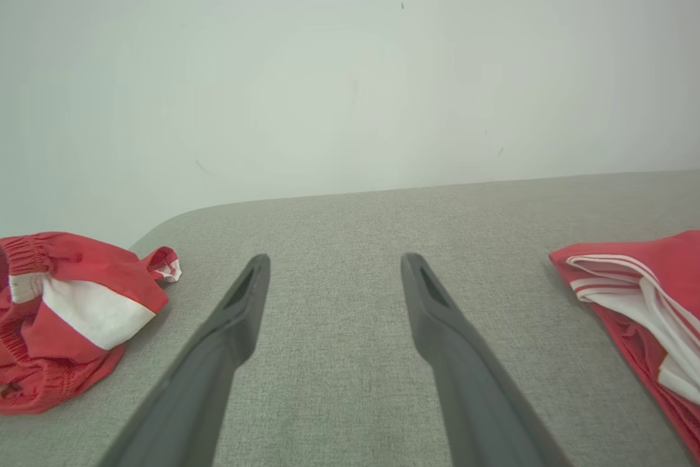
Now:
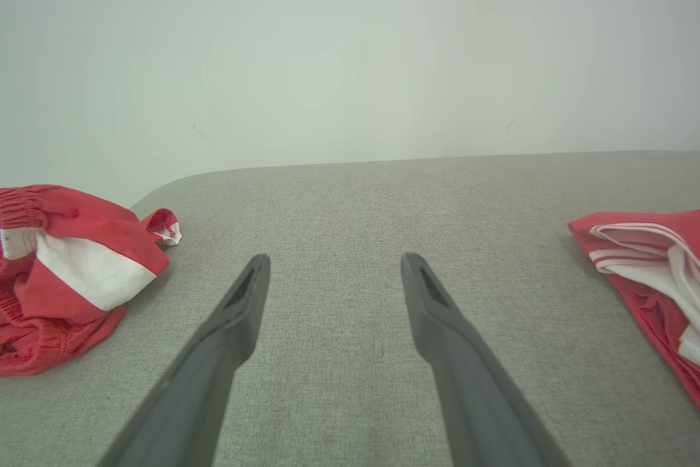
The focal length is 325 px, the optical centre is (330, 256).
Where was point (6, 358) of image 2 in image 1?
[12, 397]
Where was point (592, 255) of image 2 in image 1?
[573, 284]
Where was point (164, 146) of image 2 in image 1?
[168, 182]
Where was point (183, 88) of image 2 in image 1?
[185, 127]
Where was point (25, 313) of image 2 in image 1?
[30, 354]
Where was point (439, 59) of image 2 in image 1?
[428, 93]
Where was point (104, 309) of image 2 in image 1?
[105, 348]
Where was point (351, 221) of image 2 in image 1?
[342, 254]
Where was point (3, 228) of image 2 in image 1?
[12, 275]
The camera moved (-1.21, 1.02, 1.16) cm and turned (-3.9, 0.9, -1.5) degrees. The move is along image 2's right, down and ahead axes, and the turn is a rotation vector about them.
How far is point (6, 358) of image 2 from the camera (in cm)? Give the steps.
Same point in image 1: (12, 397)
Lens distortion: too large to triangulate
Depth ≈ 22.1 cm
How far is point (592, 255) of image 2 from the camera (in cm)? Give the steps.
Same point in image 1: (573, 284)
Lens distortion: too large to triangulate
Depth ≈ 23.0 cm
